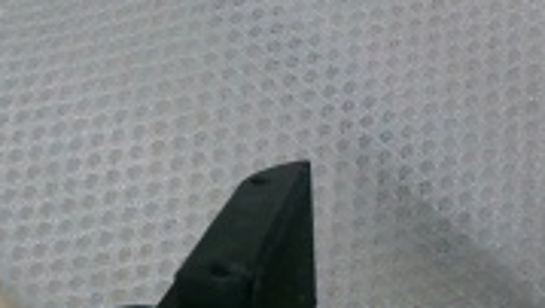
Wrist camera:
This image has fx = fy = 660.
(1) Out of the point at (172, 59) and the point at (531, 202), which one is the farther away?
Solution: The farther one is the point at (172, 59).
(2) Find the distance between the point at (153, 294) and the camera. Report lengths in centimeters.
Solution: 13.5 cm.
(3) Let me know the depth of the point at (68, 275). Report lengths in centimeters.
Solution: About 14.3 cm from the camera.
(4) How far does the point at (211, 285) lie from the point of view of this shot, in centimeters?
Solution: 7.0 cm or so.
